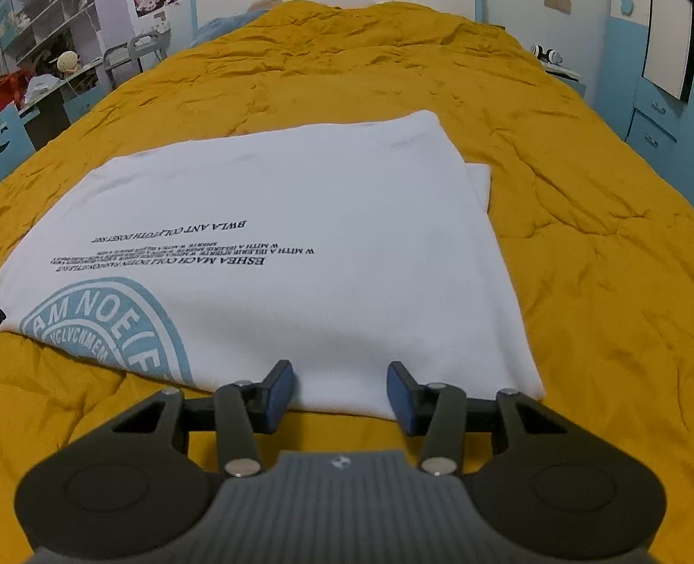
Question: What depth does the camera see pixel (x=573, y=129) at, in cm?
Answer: I'd estimate 39.8 centimeters.

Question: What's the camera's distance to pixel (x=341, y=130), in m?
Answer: 0.330 meters, roughly.

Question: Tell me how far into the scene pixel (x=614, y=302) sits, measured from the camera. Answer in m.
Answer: I'd estimate 0.171 meters.

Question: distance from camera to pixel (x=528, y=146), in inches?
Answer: Close to 13.2 inches.

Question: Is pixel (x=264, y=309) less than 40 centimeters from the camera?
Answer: yep

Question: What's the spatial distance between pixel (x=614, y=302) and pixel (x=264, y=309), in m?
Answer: About 0.224 meters, straight-line.

